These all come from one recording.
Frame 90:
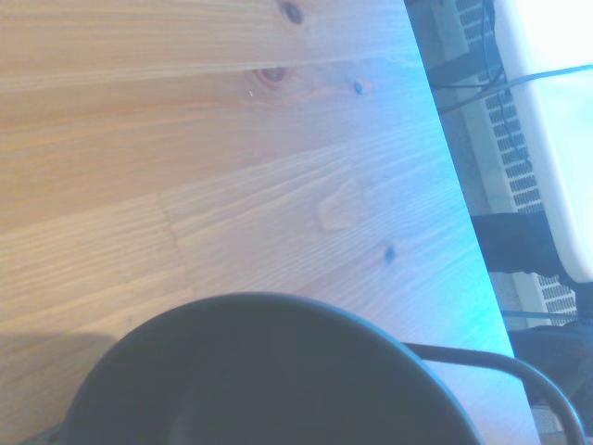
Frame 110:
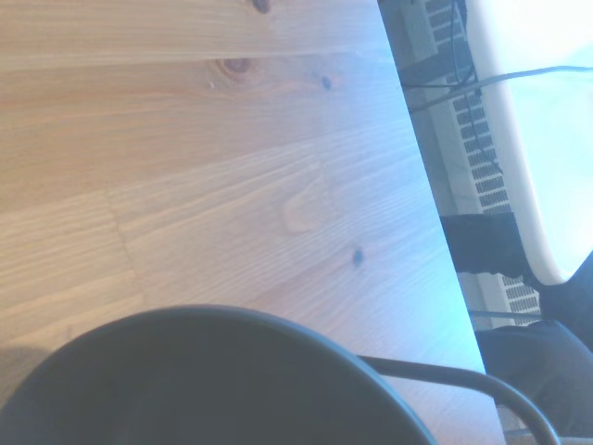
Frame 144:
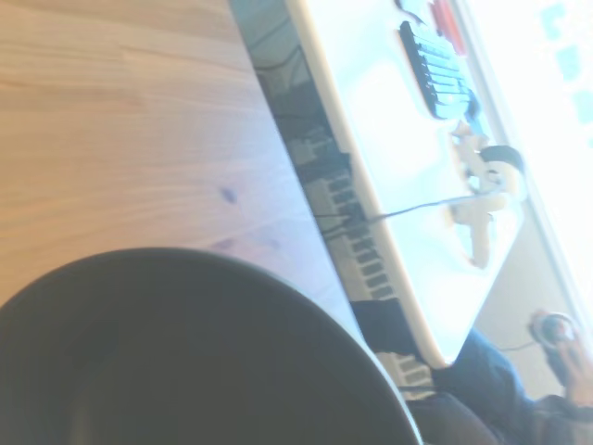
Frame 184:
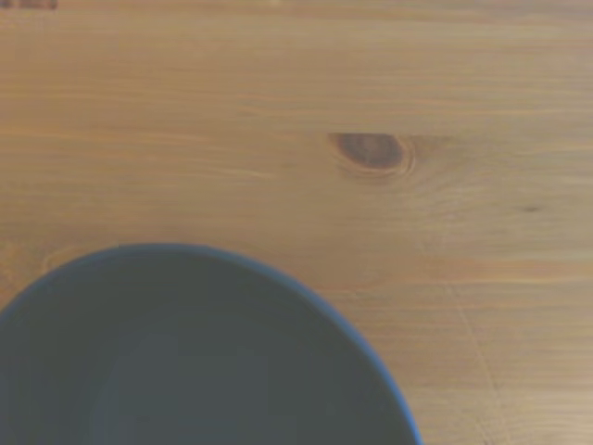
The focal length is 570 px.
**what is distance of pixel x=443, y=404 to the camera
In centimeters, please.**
20.3 centimetres

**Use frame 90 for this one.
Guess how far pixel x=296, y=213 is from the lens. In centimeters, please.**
28.4 centimetres

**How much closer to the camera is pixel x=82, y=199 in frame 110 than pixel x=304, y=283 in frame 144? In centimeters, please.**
28.1 centimetres

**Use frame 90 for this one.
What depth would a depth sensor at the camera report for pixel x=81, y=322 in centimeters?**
19.9 centimetres

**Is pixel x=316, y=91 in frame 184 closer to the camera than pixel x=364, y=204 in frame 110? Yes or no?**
yes

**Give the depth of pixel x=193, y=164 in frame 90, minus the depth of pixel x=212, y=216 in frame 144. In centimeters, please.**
-15.7 centimetres

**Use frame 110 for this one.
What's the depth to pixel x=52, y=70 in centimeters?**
20.4 centimetres

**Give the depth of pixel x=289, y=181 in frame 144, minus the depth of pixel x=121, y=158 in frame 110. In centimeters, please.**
30.4 centimetres

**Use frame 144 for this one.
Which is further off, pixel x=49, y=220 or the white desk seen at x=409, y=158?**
the white desk seen at x=409, y=158

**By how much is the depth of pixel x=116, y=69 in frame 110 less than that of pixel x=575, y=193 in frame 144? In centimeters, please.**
143.4 centimetres

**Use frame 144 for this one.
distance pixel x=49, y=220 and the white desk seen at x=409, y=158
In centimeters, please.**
63.7 centimetres

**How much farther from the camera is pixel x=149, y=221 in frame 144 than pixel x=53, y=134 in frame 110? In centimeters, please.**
14.7 centimetres

